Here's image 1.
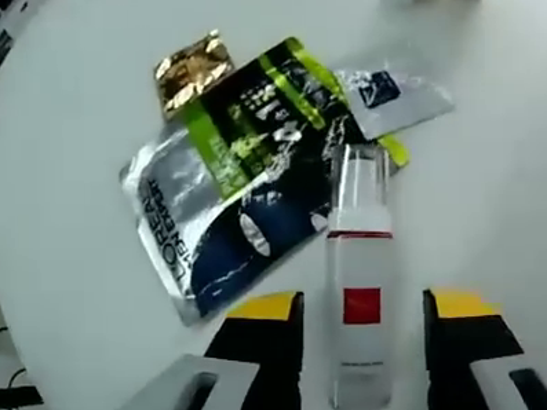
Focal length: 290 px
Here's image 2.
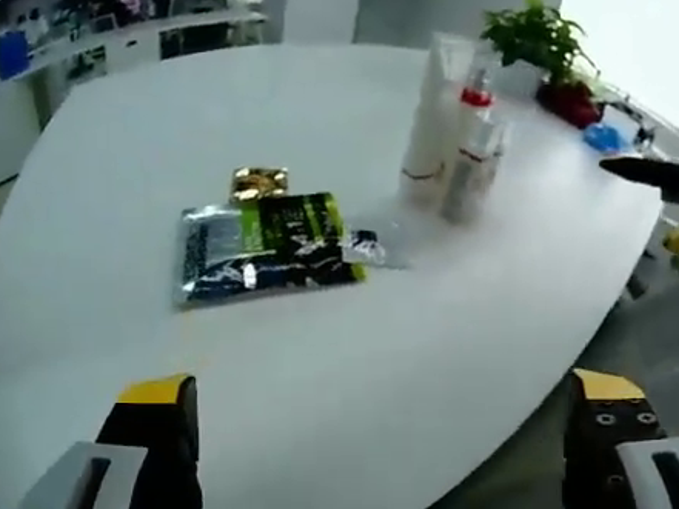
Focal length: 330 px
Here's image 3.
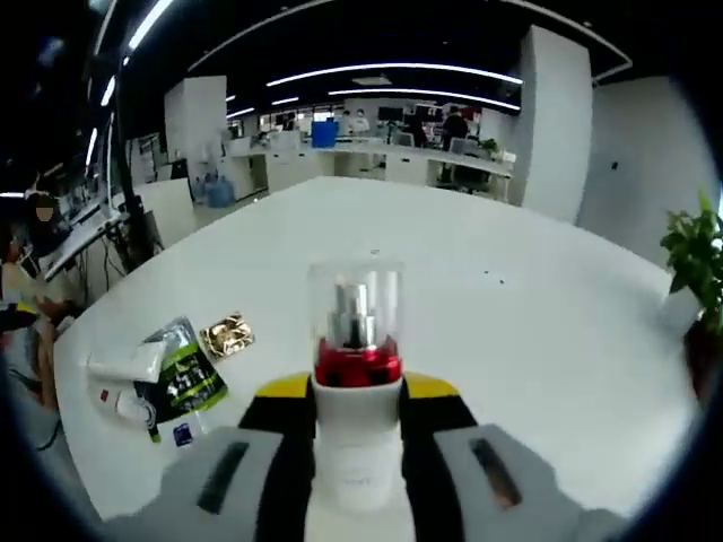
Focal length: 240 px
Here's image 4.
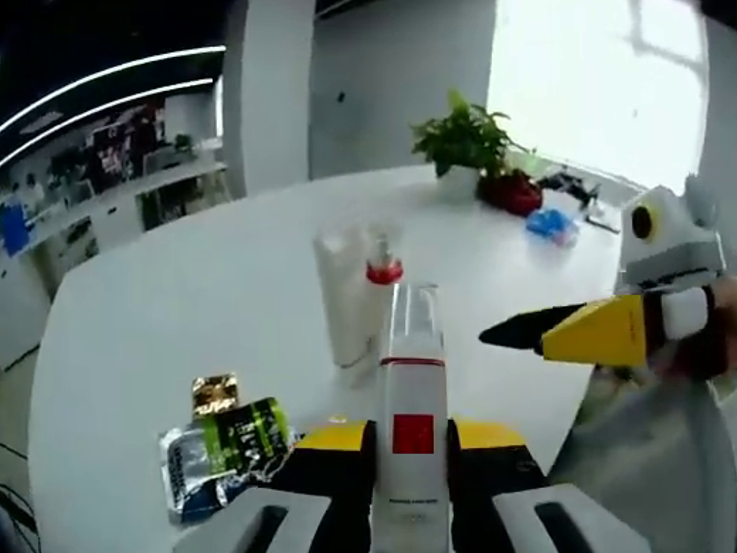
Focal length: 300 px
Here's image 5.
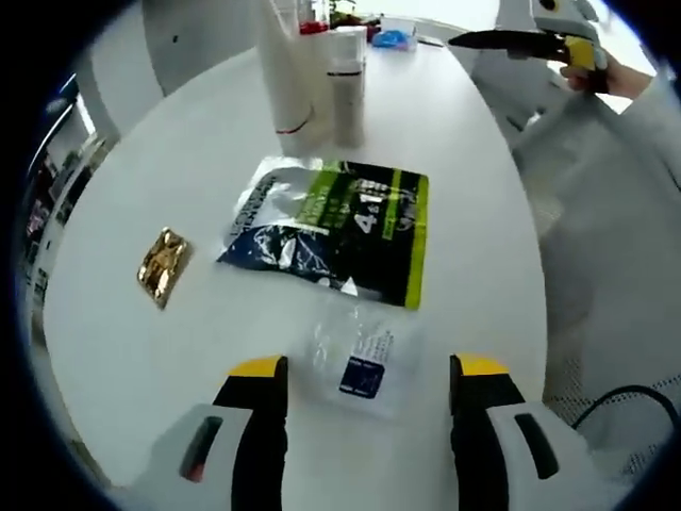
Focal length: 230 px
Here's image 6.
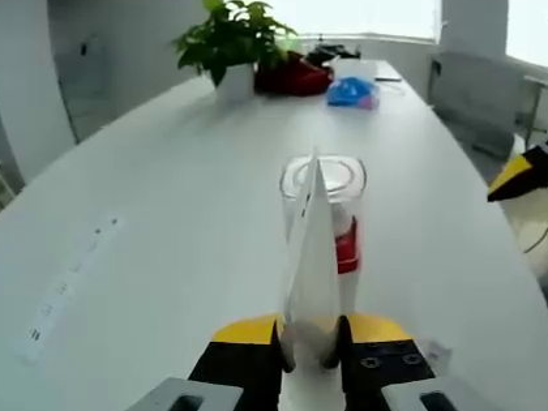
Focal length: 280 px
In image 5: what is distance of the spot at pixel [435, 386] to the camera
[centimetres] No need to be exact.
12 centimetres

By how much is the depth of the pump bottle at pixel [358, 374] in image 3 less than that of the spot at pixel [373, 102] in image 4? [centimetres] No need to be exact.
258 centimetres

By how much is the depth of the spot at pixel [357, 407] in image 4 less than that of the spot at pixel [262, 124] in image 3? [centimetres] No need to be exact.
409 centimetres

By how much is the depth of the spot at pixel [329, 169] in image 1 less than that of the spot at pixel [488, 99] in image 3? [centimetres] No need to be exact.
355 centimetres

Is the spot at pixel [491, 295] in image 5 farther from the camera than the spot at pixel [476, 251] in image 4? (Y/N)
N

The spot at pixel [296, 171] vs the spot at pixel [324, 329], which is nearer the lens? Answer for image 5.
the spot at pixel [324, 329]

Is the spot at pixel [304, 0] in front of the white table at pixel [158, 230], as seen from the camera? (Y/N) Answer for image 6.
N

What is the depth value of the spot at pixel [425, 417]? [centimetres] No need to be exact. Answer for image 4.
10 centimetres

